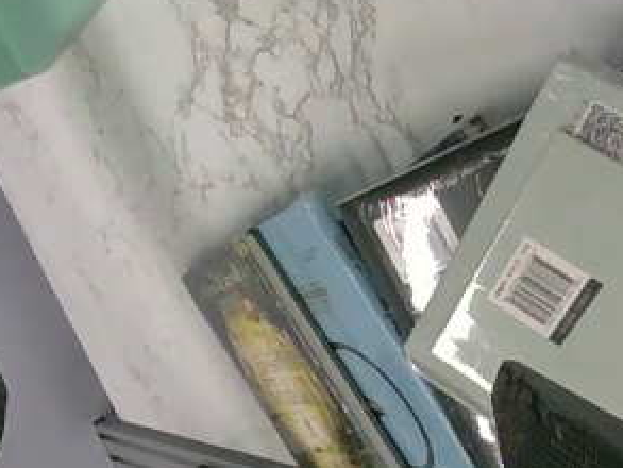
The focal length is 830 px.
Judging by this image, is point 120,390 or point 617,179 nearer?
point 617,179

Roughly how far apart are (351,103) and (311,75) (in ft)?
0.093

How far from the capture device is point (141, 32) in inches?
20.47

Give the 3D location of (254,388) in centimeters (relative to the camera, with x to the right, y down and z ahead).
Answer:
(-4.2, 11.1, 59.4)

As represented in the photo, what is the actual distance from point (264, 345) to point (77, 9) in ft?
0.796

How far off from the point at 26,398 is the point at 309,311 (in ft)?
1.737

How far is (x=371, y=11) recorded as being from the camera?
38.8 centimetres

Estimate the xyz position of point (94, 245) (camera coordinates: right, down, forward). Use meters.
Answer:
(-0.188, 0.010, 0.708)

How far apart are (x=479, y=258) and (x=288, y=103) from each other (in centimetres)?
16.7

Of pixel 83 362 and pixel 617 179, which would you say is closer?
pixel 617 179

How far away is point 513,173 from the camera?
0.312m

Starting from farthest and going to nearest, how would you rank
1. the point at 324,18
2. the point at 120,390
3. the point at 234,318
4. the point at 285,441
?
the point at 120,390 > the point at 285,441 > the point at 234,318 > the point at 324,18

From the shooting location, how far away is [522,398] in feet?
0.435

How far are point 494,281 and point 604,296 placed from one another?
0.137 ft

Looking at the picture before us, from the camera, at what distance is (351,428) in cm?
47.7

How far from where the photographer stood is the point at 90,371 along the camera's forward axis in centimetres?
93.4

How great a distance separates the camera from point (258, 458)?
682mm

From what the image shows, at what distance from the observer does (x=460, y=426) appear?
1.323 ft

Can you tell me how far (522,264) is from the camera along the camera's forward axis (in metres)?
0.321

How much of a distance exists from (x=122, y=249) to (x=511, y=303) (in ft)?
1.372

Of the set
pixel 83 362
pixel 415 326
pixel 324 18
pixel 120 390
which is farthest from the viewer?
pixel 83 362

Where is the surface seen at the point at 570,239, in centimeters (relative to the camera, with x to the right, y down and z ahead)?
(9.3, 0.2, 30.7)

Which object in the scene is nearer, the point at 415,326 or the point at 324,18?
the point at 415,326
